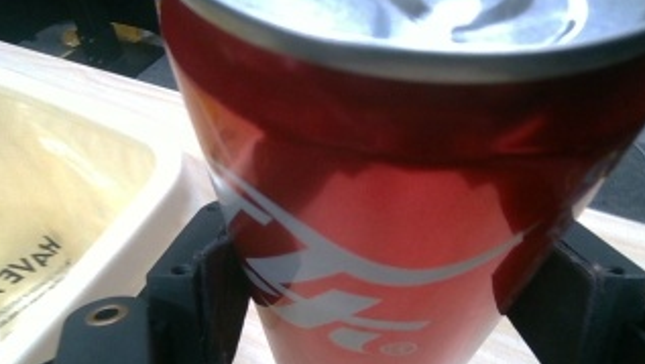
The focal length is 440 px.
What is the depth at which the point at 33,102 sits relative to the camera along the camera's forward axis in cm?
20.4

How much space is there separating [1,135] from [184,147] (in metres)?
0.166

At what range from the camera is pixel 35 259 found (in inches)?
11.20

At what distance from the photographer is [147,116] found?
0.421m

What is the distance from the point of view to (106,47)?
1525 millimetres

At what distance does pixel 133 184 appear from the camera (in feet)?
0.679

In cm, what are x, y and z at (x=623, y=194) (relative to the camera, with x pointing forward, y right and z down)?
(122.8, 85.6, 3.5)

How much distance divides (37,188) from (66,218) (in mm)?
24

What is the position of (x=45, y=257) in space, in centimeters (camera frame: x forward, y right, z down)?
(28.8, -17.9, 4.9)

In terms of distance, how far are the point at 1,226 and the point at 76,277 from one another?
0.173 meters

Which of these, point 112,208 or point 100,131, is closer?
point 100,131

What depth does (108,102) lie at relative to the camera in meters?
0.434

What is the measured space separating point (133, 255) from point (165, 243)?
0.017 metres

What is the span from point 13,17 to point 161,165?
1.507m

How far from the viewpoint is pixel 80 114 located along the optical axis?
0.193 metres

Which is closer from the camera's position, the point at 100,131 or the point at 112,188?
the point at 100,131

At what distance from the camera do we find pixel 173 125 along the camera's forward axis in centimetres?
41.2

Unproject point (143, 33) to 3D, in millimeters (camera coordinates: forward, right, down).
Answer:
(1669, -665, -552)

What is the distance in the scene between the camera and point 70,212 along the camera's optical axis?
0.263 m

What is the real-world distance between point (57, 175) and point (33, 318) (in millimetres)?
134
